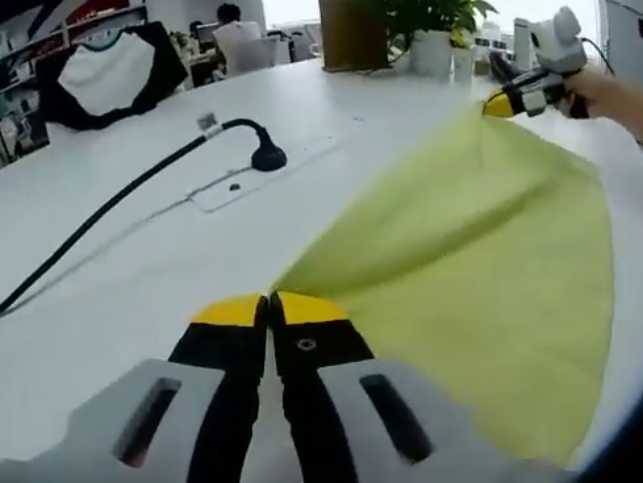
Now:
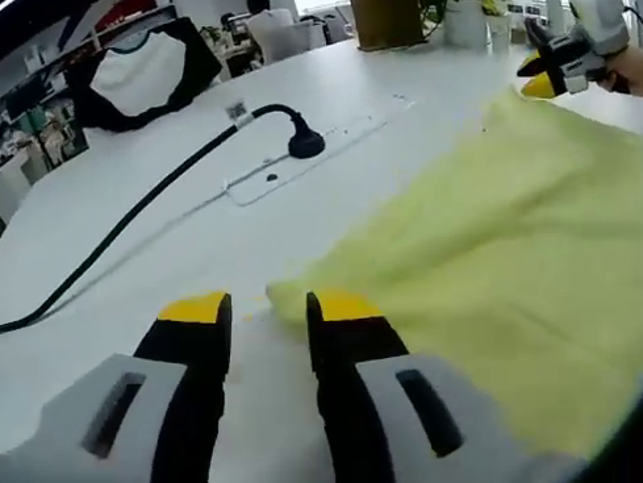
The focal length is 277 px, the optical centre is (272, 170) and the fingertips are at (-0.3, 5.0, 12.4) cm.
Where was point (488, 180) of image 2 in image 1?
[443, 199]
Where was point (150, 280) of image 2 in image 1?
[116, 281]
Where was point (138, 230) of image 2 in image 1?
[103, 231]
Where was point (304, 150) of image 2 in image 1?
[266, 164]
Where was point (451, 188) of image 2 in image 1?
[407, 206]
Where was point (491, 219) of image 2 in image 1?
[446, 233]
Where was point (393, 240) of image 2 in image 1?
[354, 250]
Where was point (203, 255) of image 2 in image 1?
[168, 258]
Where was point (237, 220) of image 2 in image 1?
[201, 226]
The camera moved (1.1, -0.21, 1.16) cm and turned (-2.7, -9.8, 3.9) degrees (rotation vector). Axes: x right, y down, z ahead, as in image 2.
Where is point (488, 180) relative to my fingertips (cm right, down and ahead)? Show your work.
Same point in image 1: (443, 199)
Lens distortion: too large to triangulate
Depth ≈ 15.8 cm
Right of the camera ≈ 15.9 cm
Down from the camera ≈ 0.8 cm
From the fingertips = (right, down, depth) − fingertips = (15.9, 0.8, 15.8) − (-0.3, 5.0, 12.4) = (16.2, -4.2, 3.4) cm
If I closed now, would that point be between the fingertips? no
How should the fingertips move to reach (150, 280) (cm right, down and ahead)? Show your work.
Same point in image 1: (116, 281)
Lens distortion: too large to triangulate
Depth ≈ 18.1 cm
Right of the camera ≈ -9.1 cm
Down from the camera ≈ 8.3 cm
From the fingertips = (right, down, depth) − fingertips = (-9.1, 8.3, 18.1) − (-0.3, 5.0, 12.4) = (-8.8, 3.3, 5.7) cm
If I closed now, would that point be between the fingertips? no
